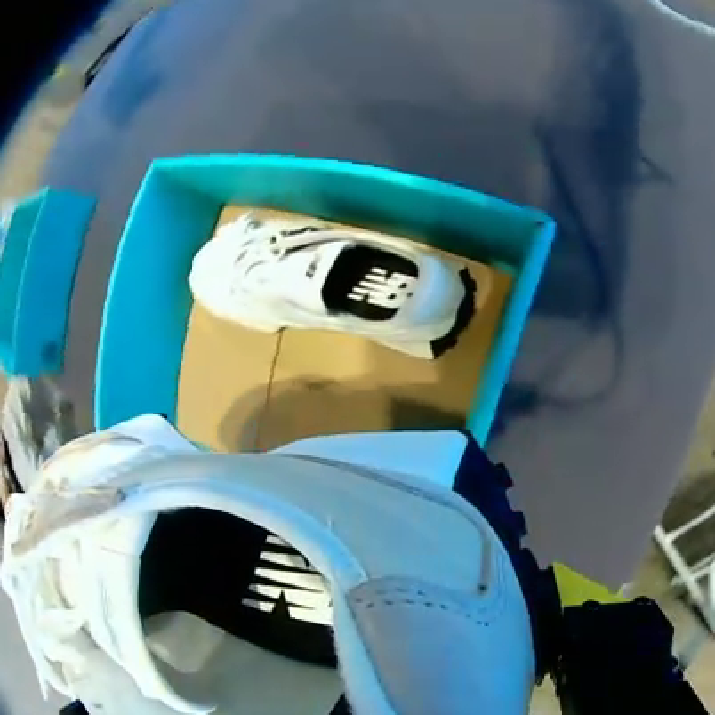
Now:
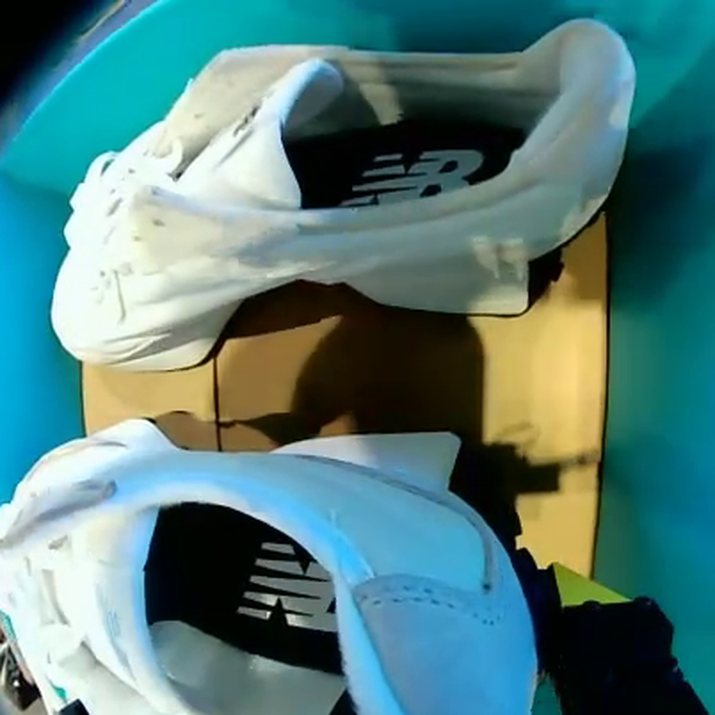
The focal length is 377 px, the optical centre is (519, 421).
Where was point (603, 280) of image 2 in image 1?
[486, 350]
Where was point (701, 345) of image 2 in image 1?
[478, 402]
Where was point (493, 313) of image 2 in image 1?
[418, 355]
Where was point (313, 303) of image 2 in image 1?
hidden
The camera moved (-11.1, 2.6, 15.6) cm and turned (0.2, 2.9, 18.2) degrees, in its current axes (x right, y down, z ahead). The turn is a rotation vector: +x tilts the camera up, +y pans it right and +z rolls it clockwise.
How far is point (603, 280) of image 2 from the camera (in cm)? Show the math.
Match in image 1: (486, 350)
Lens distortion: too large to triangulate
Estimated depth ≈ 18.5 cm
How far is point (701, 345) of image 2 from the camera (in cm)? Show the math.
Match in image 1: (478, 402)
Lens distortion: too large to triangulate
Estimated depth ≈ 11.9 cm
